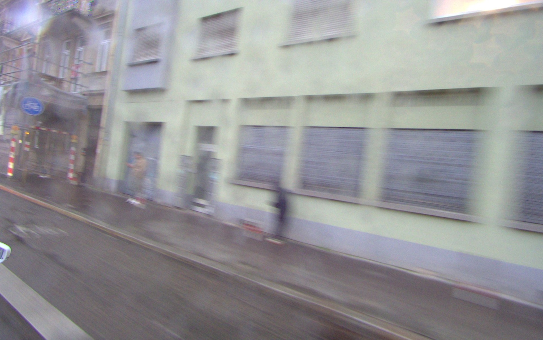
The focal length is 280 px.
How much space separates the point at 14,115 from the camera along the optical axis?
9336 millimetres

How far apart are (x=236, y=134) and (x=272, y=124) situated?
3.72 ft

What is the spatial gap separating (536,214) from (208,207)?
7505mm

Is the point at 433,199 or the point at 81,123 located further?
the point at 81,123

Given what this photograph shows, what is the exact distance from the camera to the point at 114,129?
37.7 ft

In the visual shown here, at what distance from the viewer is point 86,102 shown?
12.4 meters

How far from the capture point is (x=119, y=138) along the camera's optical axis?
442 inches

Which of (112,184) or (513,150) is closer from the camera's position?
(513,150)

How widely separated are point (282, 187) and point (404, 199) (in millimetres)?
2650

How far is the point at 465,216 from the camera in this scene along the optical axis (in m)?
5.13

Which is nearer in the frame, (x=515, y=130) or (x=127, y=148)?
(x=515, y=130)

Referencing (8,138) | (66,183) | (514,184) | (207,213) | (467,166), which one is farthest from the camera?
(66,183)

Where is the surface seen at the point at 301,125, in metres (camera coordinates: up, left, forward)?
(1.28, -0.74, 7.16)

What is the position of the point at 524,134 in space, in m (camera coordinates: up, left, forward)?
(0.74, -4.53, 5.03)

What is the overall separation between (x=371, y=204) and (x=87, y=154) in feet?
42.6

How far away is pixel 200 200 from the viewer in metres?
9.10

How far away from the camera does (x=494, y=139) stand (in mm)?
5064

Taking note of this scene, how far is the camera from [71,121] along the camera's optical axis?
12.5 m

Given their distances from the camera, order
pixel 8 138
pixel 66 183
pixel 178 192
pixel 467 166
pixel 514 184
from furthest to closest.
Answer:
pixel 66 183 > pixel 8 138 > pixel 178 192 > pixel 467 166 > pixel 514 184

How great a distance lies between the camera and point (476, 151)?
5.35 meters

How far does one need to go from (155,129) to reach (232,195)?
4618mm

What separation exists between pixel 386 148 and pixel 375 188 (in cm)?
91

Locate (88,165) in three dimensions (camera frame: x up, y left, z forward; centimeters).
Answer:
(57, 859, 1305)
